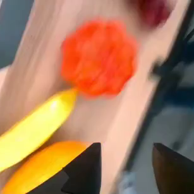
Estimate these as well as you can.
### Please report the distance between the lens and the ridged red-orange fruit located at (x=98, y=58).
186 mm

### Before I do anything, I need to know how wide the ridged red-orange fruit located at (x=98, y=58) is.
75 mm

